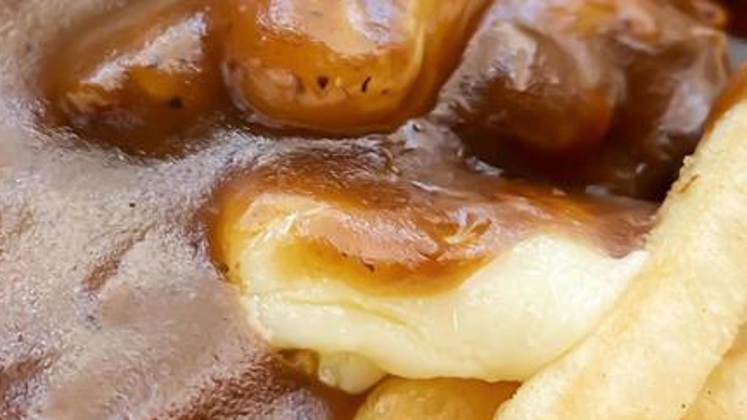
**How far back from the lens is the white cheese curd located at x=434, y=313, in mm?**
243 mm

